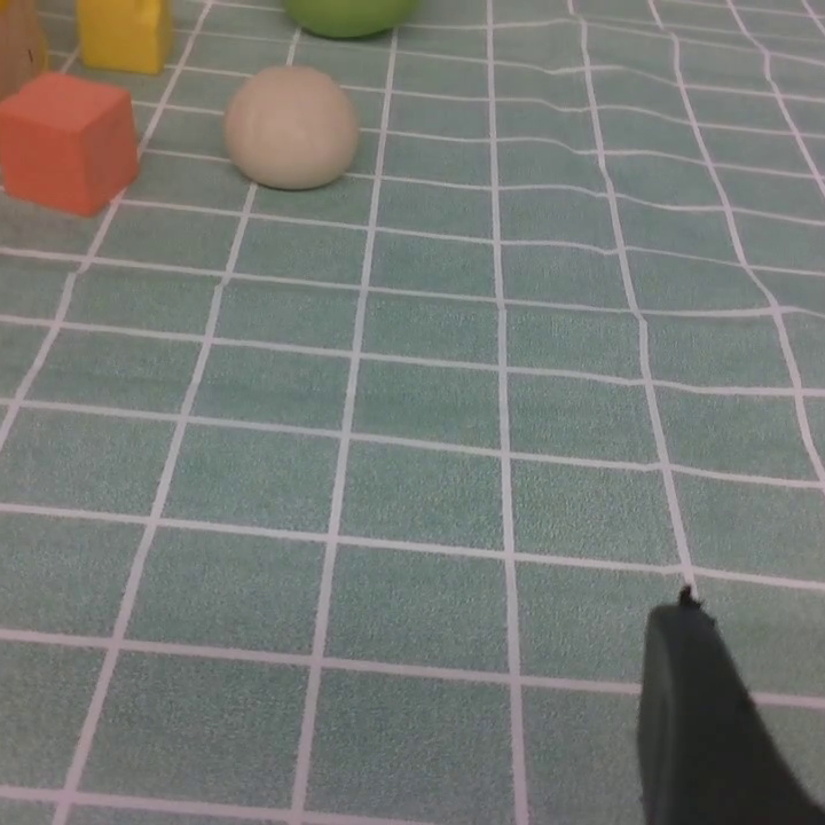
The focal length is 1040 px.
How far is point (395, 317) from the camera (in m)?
0.353
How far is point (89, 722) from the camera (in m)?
0.236
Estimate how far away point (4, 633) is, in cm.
25.4
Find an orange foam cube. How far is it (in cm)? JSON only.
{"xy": [64, 122], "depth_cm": 37.7}
